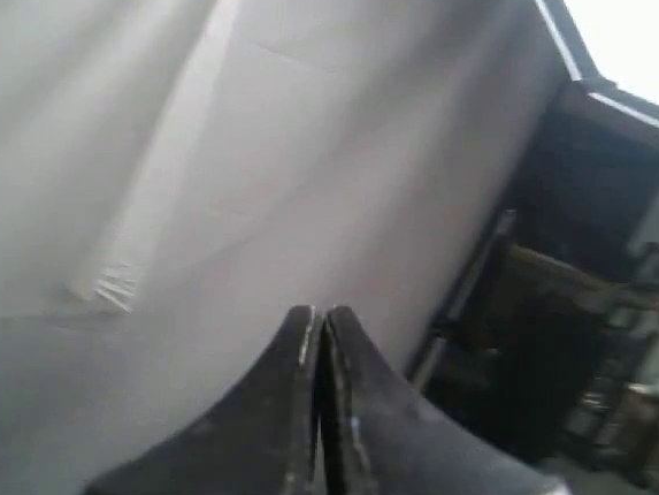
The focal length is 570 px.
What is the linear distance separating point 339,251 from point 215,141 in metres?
0.28

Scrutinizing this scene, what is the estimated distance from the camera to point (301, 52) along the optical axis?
868 mm

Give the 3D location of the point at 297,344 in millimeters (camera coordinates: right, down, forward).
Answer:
(-5, 16, 97)

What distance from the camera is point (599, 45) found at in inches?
27.92

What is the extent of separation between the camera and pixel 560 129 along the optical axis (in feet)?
3.29

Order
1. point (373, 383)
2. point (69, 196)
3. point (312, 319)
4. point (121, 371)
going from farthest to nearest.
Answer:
point (121, 371) → point (69, 196) → point (312, 319) → point (373, 383)

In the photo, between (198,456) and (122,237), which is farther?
(122,237)

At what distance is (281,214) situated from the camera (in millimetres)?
930

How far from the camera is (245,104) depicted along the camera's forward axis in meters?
0.87

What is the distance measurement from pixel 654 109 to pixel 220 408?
0.80m

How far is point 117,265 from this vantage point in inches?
34.80

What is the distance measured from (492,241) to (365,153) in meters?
0.29

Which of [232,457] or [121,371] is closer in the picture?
[232,457]

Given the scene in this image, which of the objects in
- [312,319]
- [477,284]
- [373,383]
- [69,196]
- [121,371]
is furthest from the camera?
[477,284]

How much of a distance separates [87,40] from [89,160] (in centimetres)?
17.2

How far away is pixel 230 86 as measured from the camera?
856 mm

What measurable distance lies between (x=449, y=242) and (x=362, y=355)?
94.1 cm

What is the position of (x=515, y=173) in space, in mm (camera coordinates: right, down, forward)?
(328, -131, 1008)

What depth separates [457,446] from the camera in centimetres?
6.7

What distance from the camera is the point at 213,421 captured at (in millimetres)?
73

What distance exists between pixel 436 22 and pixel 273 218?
411mm

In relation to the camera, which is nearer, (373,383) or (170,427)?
(373,383)

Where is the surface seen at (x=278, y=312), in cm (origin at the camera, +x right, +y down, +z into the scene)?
(-8.6, 11.0, 96.8)
